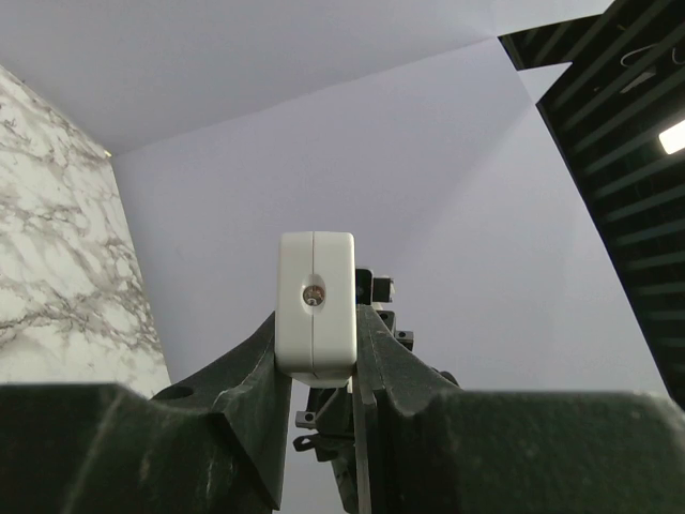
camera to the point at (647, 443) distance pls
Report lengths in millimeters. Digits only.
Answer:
31
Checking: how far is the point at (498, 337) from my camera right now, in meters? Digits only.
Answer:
0.845
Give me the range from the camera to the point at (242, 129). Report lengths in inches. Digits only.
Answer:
37.1
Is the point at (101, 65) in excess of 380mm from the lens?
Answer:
Yes.
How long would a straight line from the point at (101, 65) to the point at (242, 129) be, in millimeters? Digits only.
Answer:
315
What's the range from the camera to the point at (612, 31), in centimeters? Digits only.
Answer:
206.0
